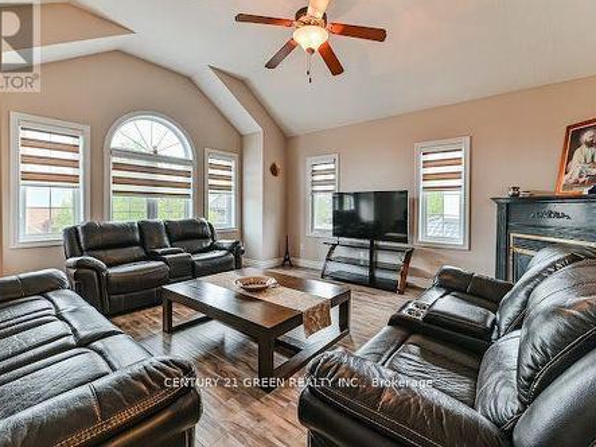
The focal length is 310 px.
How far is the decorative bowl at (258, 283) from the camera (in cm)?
274.8
